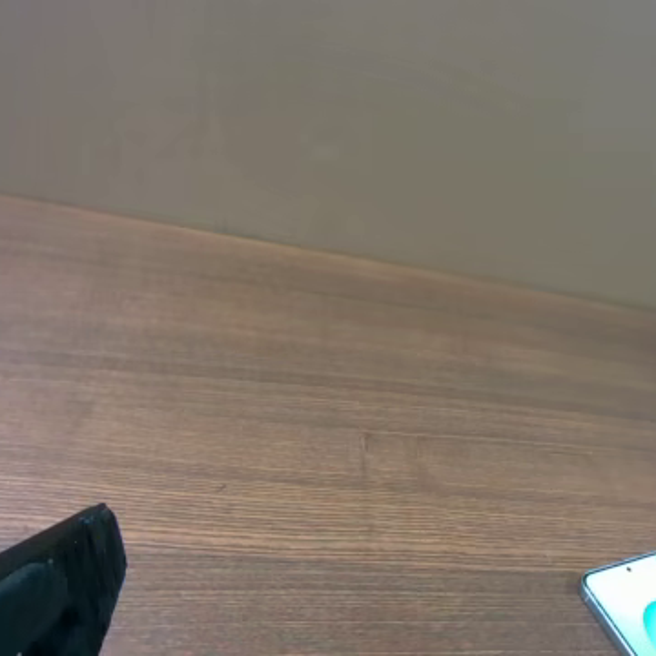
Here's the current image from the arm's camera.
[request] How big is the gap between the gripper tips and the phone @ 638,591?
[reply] Distance is 28.2 cm.
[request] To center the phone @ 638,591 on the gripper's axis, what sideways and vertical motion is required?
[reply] Shift 12.2 cm right and 20.0 cm down.
